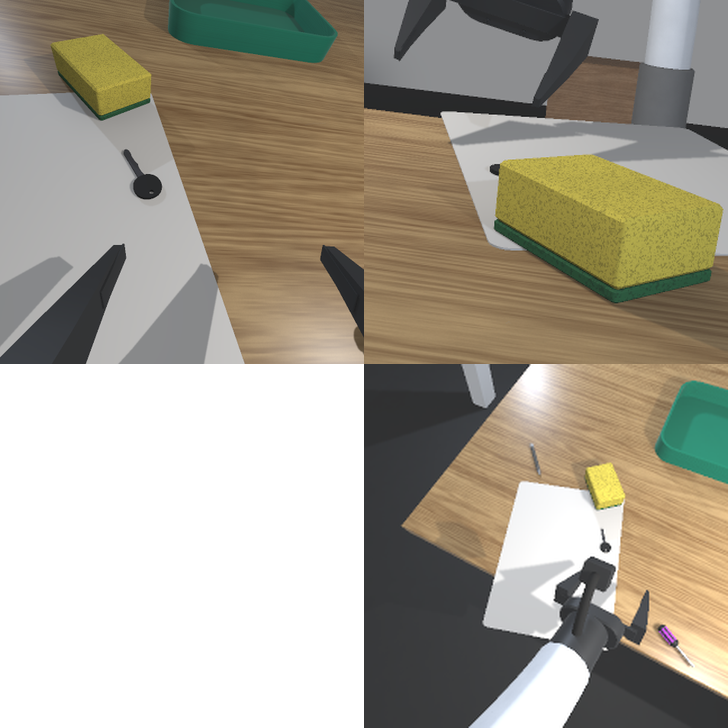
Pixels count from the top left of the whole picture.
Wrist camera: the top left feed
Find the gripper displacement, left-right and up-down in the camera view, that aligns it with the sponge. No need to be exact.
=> left by 4 inches, up by 4 inches
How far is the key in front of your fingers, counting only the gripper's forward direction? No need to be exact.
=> 3 inches
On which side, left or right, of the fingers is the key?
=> left
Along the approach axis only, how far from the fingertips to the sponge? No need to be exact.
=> 5 inches
